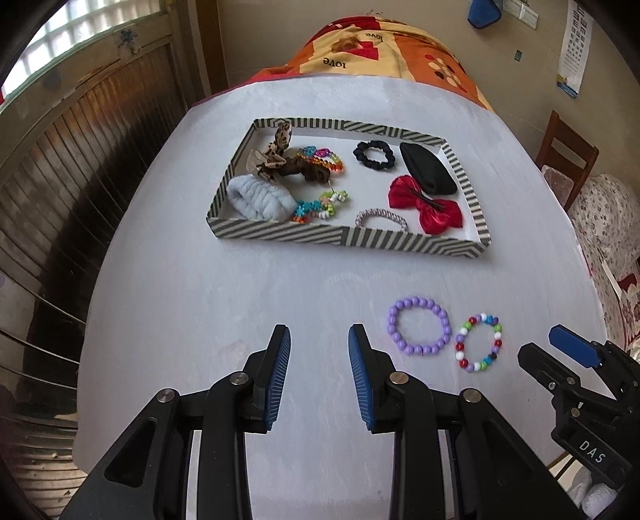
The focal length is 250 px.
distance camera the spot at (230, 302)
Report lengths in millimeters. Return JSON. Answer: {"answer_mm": 233}
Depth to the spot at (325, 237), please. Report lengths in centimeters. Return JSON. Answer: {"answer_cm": 25.4}
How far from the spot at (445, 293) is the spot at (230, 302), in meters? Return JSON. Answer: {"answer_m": 0.230}
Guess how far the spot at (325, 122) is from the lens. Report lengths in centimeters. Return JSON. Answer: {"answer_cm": 34.9}
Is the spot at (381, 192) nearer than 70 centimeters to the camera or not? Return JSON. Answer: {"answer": true}
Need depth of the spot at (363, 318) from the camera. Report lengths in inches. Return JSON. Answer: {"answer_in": 9.1}
